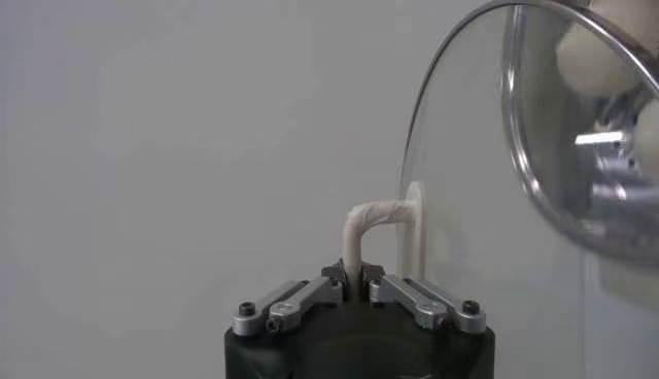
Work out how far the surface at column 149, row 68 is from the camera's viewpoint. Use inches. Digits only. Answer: 20.7
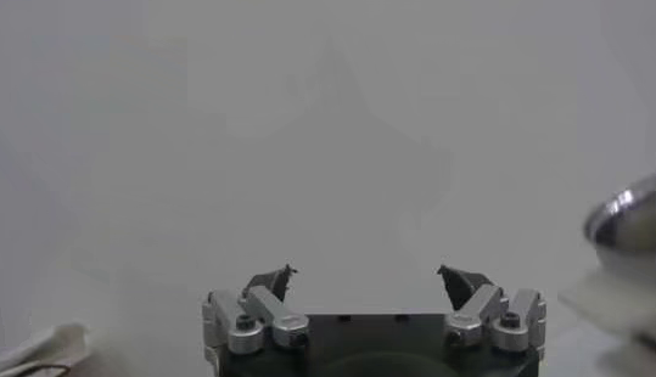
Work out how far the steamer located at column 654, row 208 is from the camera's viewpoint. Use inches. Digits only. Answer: 14.2
